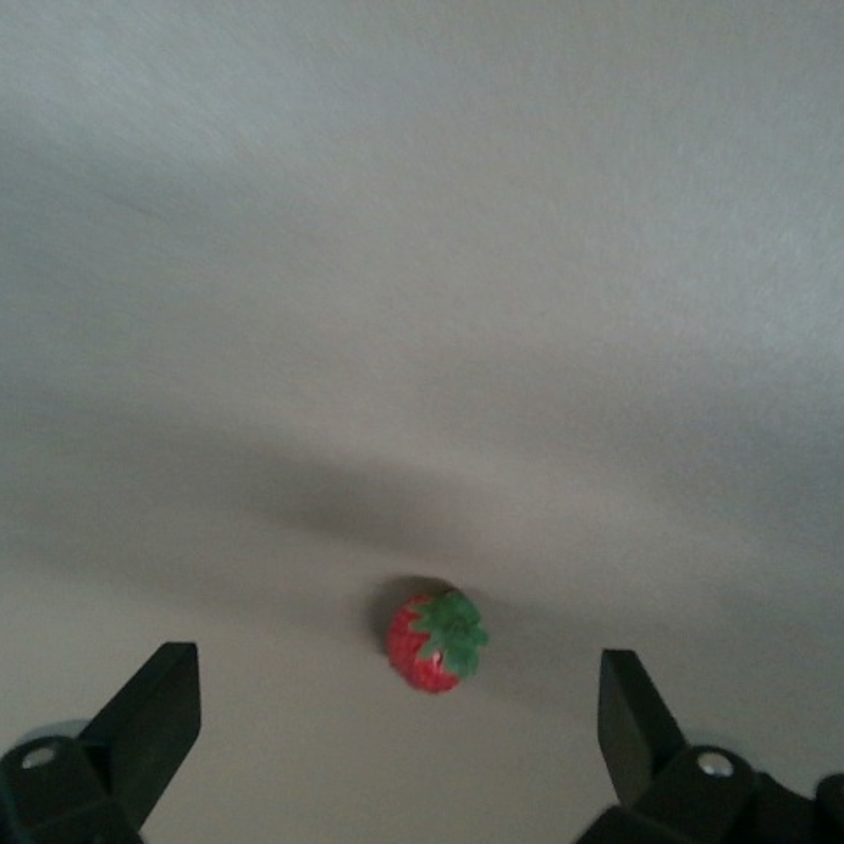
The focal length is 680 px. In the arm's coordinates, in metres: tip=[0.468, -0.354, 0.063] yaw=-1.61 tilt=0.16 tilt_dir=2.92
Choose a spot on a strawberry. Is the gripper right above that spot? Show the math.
Strawberry: at (435, 633)
Where the gripper would land: (418, 566)
Gap right in the picture ~ 0.006 m
Gap up in the picture ~ -0.017 m
Picture right, in the arm's axes = (cos(yaw), sin(yaw)) = (cos(-1.61), sin(-1.61)) = (-0.039, -0.999)
Picture up, in the arm's axes = (-sin(yaw), cos(yaw)) = (0.999, -0.039)
Move = gap right * picture right + gap up * picture up = 0.006 * (-0.039, -0.999) + (-0.017) * (0.999, -0.039) = (-0.017, -0.005) m
New position = tip + move = (0.468, -0.354) + (-0.017, -0.005) = (0.451, -0.359) m
Length of the move = sqrt((-0.017)**2 + (-0.005)**2) = 0.018 m
Lined up (within 0.02 m)? 0.018 < 0.02, so yes
